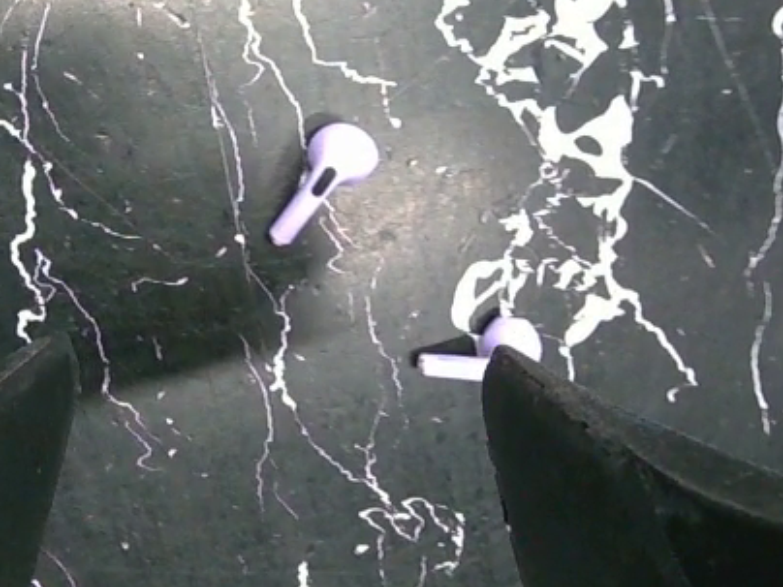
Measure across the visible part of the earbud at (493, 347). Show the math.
Actual size ~ 3.3 cm
Edges: (423, 373), (536, 332)
Size in the image = sqrt((536 - 423)**2 + (373 - 332)**2) = 120 px
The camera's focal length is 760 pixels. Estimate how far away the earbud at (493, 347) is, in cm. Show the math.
Depth = focal length * actual size / size in the image = 760 * 3.3 / 120 = 20.9 cm
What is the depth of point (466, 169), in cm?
19.6
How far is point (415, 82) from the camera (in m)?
0.186
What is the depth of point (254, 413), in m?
0.200
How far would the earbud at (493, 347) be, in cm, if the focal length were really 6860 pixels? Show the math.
Depth = focal length * actual size / size in the image = 6860 * 3.3 / 120 = 188.7 cm
